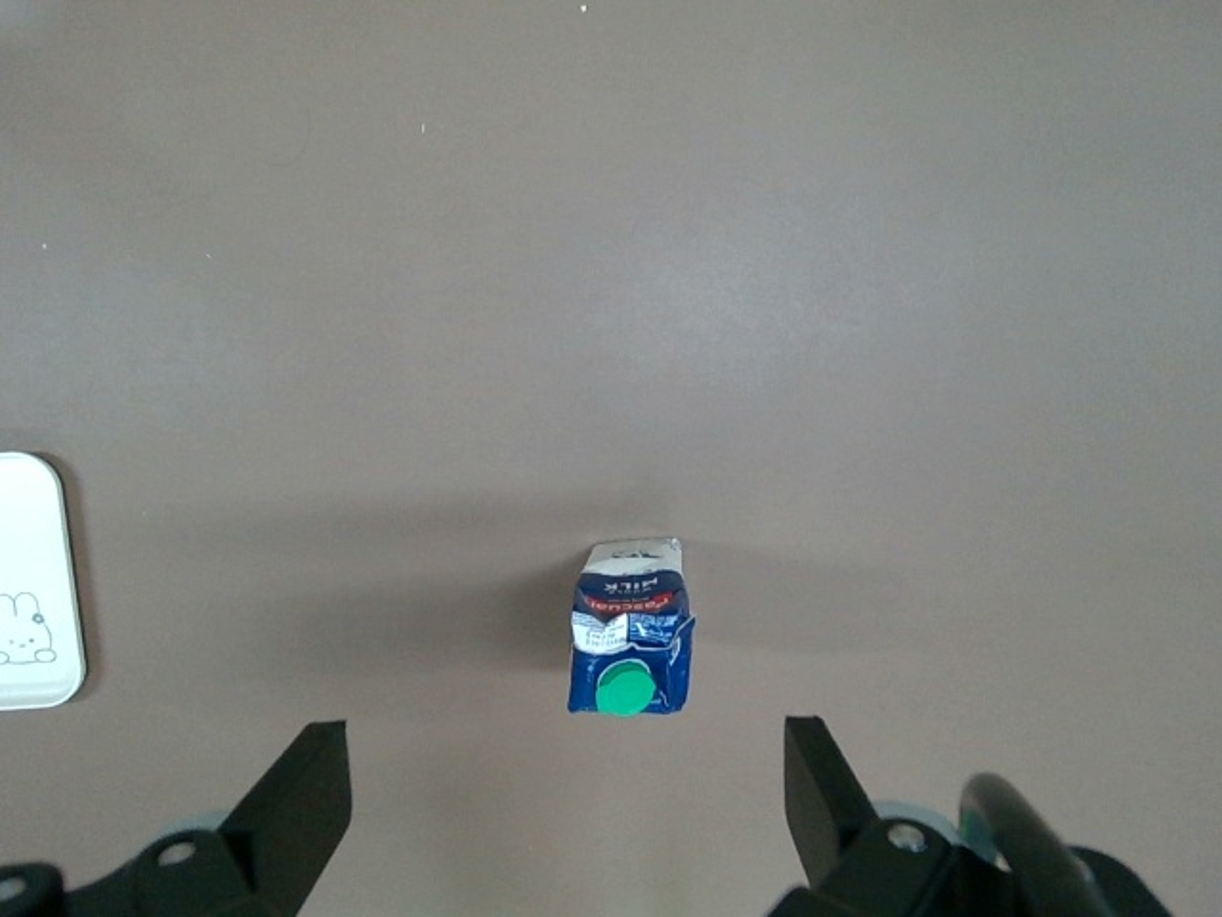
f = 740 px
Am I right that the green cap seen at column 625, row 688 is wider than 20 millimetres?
yes
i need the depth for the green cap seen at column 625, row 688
0.420 metres
